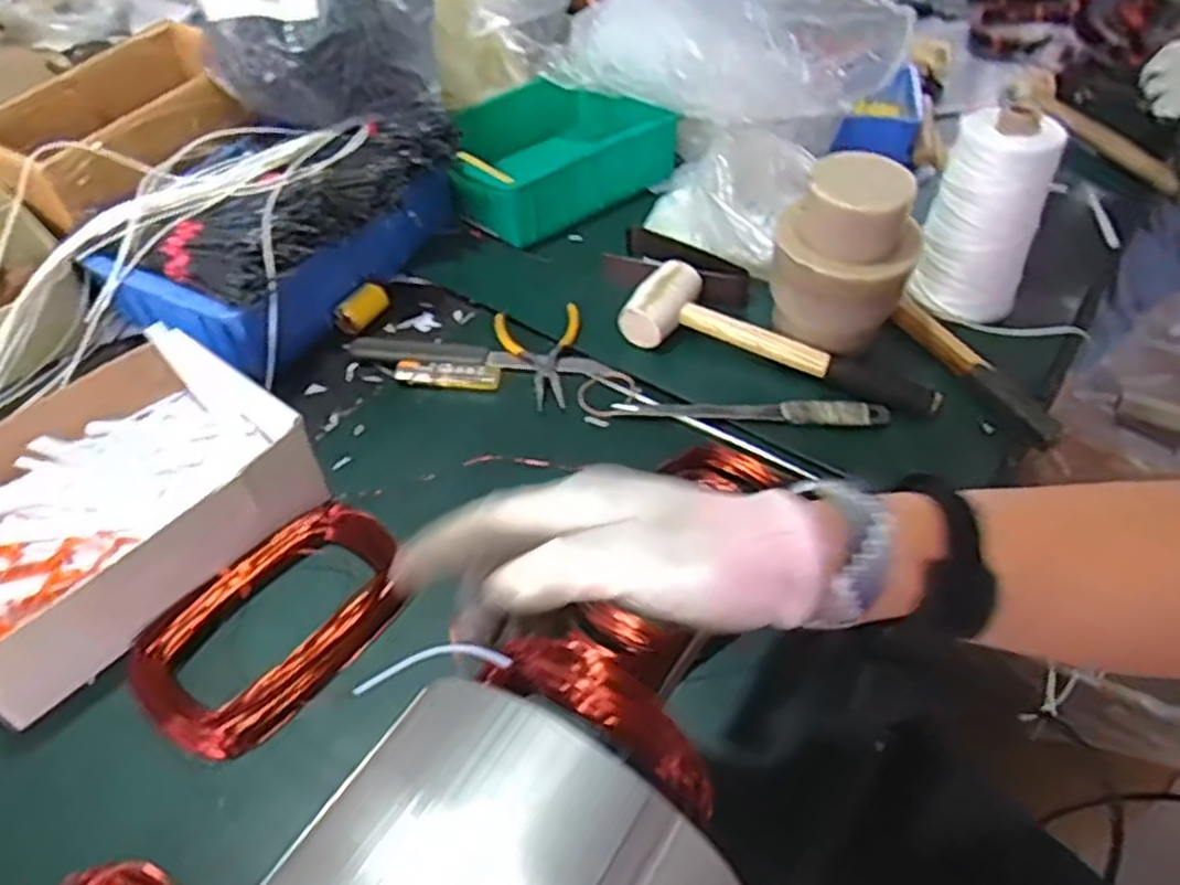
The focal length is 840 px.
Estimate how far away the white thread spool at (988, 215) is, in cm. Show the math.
Opposite edges: (1001, 108), (933, 314)
Real span parallel to the image plane: about 18.0 cm
Span in pixels = sqrt((1001 - 933)^2 + (314 - 108)^2) = 217 px
Distance from the camera = focal length * real span / span in pixels = 840 * 18.0 / 217 = 69.7 cm
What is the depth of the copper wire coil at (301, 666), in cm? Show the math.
Opposite edges: (153, 722), (390, 534)
Real span parallel to the image plane: about 19.6 cm
Span in pixels = sqrt((390 - 153)^2 + (722 - 534)^2) = 303 px
Distance from the camera = focal length * real span / span in pixels = 840 * 19.6 / 303 = 54.3 cm
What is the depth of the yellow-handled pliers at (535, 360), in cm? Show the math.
Opposite edges: (565, 306), (565, 408)
Real span parallel to the image plane: about 8.6 cm
Span in pixels = 408 - 306 = 102 px
Distance from the camera = focal length * real span / span in pixels = 840 * 8.6 / 102 = 70.8 cm
